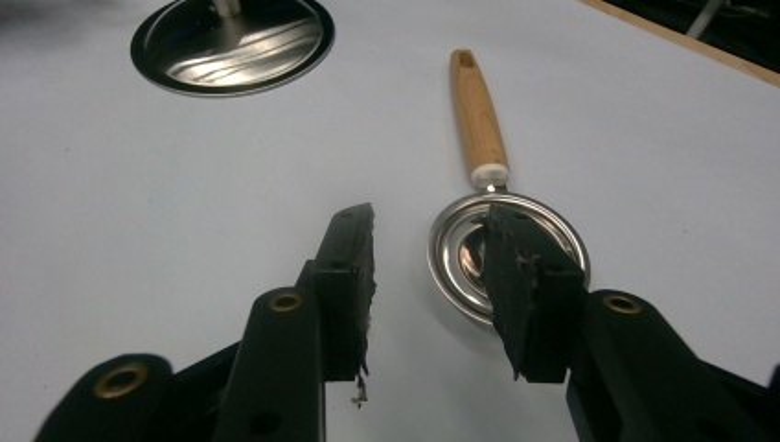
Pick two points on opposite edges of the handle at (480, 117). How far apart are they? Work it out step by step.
Actual size: about 2.2 cm
Opposite edges: (458, 123), (495, 114)
Size in pixels = sqrt((495 - 458)^2 + (123 - 114)^2) = 38 px
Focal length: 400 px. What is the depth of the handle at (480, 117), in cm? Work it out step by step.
Depth = focal length * actual size / size in pixels = 400 * 2.2 / 38 = 23.2 cm
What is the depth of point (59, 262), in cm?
19.0
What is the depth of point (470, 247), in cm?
18.5
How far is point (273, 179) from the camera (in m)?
0.222
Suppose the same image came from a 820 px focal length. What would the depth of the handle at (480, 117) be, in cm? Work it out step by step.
Depth = focal length * actual size / size in pixels = 820 * 2.2 / 38 = 47.5 cm
